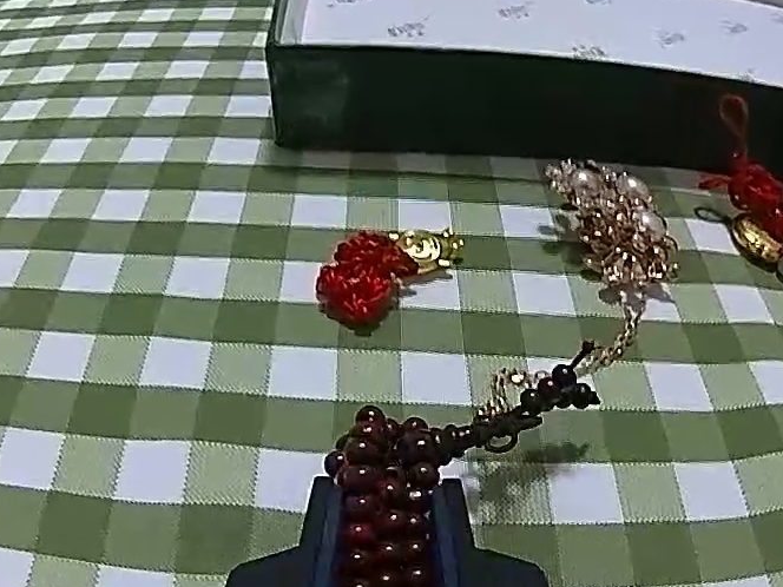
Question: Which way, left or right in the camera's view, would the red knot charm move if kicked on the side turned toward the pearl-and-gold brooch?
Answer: left

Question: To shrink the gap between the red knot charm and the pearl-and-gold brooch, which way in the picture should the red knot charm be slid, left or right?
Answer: right

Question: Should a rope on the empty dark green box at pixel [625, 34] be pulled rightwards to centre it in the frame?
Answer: no

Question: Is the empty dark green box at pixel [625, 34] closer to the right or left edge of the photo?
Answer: right

